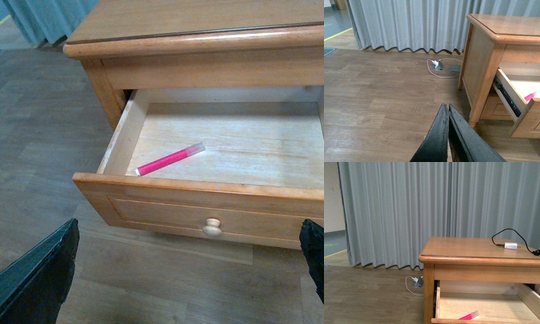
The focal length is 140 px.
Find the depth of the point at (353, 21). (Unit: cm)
approximately 138.1 centimetres
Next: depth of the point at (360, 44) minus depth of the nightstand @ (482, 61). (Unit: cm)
approximately 99.7 centimetres
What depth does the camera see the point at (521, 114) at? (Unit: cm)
approximately 34.6 centimetres
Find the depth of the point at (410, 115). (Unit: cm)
approximately 80.5 centimetres
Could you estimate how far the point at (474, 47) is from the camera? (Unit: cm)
approximately 64.8 centimetres
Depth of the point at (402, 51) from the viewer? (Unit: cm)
approximately 155.8 centimetres
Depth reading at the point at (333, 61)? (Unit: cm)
approximately 130.7 centimetres
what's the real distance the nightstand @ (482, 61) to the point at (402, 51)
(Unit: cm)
approximately 119.5 centimetres
